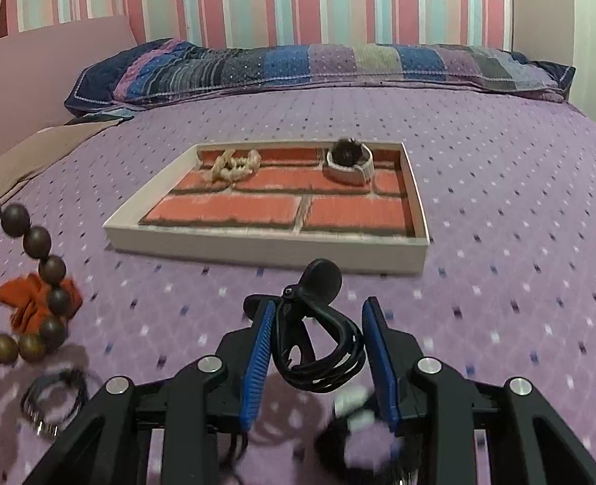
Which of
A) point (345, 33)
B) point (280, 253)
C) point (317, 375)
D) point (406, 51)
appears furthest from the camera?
point (345, 33)

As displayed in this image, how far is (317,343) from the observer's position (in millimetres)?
206

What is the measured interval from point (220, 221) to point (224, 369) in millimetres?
283

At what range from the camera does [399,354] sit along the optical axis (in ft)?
0.276

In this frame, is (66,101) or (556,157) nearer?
(556,157)

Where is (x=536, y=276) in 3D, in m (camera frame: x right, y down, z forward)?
(0.221, 0.034, 0.228)

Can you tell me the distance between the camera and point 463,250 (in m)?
0.273

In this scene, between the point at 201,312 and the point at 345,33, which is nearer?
the point at 201,312

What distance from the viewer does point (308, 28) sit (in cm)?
139.6

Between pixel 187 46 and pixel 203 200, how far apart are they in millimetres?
1482

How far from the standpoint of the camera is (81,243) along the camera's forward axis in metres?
0.337

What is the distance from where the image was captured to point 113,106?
1.072 meters

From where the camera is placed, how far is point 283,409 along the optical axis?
0.169m

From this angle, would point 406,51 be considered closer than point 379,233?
No

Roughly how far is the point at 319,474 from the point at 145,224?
0.335m

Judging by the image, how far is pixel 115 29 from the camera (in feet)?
4.165

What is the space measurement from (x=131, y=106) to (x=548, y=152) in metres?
1.406

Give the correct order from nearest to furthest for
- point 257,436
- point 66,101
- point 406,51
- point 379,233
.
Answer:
point 257,436
point 379,233
point 406,51
point 66,101

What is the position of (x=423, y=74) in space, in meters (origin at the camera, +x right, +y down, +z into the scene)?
(0.442, -0.593, 0.927)

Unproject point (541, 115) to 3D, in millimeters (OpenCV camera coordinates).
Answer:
(762, -394, 694)

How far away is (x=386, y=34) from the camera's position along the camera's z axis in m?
1.361

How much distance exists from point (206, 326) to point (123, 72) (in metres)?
1.430

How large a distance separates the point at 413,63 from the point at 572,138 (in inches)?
24.48
